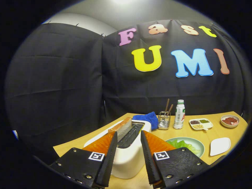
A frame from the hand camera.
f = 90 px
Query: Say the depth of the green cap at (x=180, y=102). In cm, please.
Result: about 41.3 centimetres
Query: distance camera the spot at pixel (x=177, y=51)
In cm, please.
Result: about 58.3 centimetres
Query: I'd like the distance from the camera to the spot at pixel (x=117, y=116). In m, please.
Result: about 1.023 metres
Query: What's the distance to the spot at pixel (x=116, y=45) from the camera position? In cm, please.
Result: about 94.3 centimetres
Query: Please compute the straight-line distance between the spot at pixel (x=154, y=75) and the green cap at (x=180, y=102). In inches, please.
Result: about 16.4 inches
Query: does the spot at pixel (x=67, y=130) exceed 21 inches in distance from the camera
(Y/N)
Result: Y
